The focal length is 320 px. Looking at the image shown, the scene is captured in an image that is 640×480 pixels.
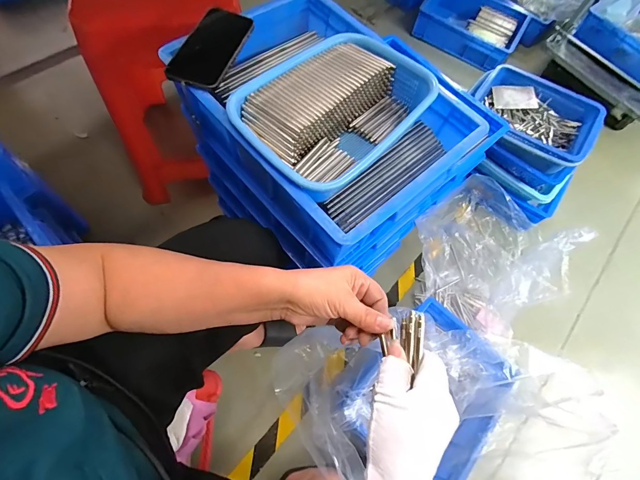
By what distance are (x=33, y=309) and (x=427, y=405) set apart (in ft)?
1.041

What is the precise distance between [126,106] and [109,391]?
0.576 meters

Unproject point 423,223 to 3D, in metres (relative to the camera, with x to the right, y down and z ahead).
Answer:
(0.283, -0.046, 0.866)

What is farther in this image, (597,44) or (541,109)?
(597,44)

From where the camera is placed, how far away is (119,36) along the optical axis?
0.536 meters

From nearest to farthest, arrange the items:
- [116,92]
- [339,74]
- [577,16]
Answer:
[339,74], [116,92], [577,16]

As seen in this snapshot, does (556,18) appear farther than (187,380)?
Yes

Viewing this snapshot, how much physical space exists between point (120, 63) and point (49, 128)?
0.646 m

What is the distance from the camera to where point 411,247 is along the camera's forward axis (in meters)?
0.936

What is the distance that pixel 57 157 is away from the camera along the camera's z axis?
35.98 inches

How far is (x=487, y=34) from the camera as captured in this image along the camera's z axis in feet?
4.354

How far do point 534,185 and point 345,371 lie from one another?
719 mm

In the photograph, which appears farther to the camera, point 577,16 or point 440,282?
point 577,16

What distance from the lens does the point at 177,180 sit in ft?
2.786

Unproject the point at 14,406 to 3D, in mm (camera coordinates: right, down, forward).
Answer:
(-181, 99, 189)

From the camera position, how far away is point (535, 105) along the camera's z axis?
874 millimetres

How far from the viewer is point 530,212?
933mm

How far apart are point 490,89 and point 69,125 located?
129.5cm

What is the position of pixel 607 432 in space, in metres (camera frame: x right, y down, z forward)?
(0.481, 0.321, 0.531)

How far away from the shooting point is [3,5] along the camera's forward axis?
1.125m

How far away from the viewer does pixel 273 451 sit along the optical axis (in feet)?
2.313

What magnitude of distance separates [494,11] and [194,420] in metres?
1.785

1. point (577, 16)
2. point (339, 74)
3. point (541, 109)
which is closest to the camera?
point (339, 74)
